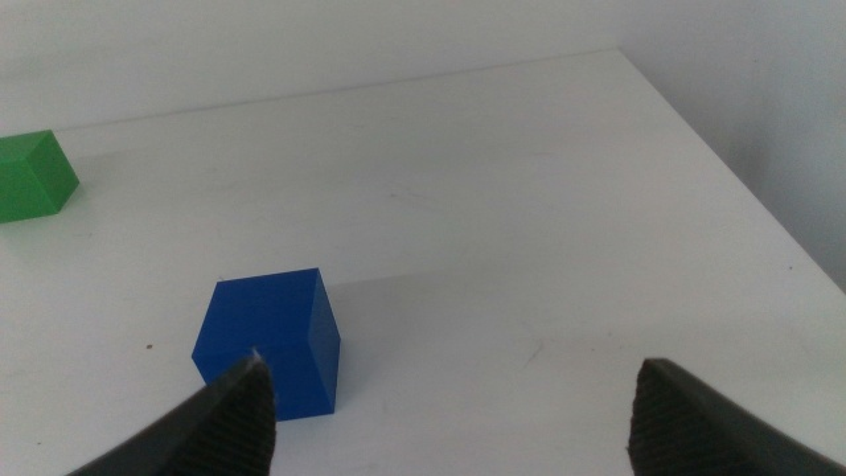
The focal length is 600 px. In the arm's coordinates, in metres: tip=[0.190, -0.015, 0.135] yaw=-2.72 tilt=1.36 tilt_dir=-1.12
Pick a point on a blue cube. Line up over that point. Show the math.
Blue cube: at (271, 343)
Where the gripper would land: below the image
Error right in the image ≈ -0.079 m
Error up in the image ≈ 0.102 m
Image right, in the arm's axes = (cos(yaw), sin(yaw)) = (cos(-2.72), sin(-2.72)) = (-0.912, -0.409)
Image up, in the arm's axes = (-sin(yaw), cos(yaw)) = (0.409, -0.912)
Move = error right × image right + error up × image up = -0.079 × (-0.912, -0.409) + 0.102 × (0.409, -0.912) = (0.114, -0.061) m
Goal = tip + move = (0.190, -0.015) + (0.114, -0.061) = (0.304, -0.076) m
Length of the move = √(0.114² + (-0.061)²) = 0.129 m
Lined up to begin with (within 0.02 m)? 0.129 ≥ 0.02, so no
